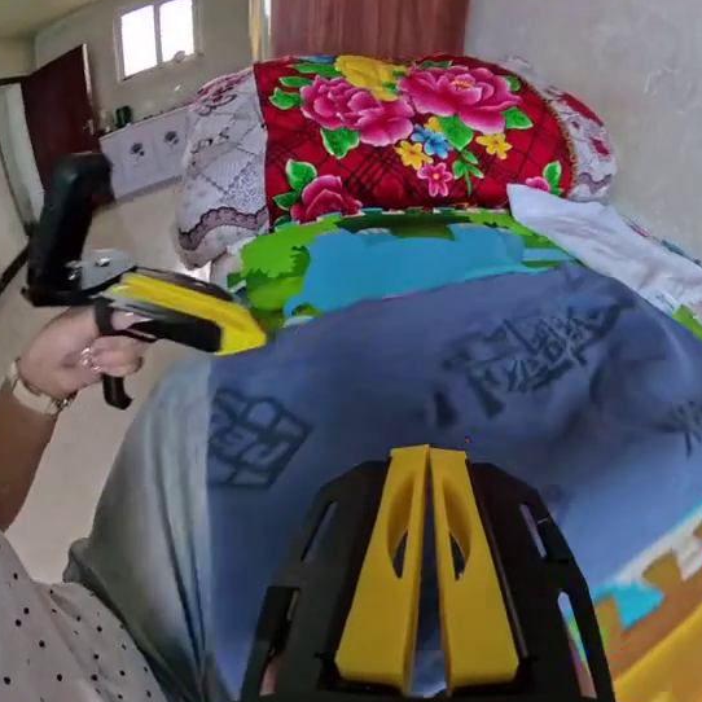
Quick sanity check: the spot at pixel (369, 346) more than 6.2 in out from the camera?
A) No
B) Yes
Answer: B)
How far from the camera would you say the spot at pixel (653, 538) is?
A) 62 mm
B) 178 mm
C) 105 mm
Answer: B)
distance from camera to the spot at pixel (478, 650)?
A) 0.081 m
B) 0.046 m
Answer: B)
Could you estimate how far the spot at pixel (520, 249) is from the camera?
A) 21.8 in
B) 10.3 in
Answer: A)
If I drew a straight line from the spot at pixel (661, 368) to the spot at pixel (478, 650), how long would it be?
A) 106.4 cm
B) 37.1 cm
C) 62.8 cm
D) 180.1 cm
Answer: B)
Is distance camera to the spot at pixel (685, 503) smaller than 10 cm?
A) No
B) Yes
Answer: A)
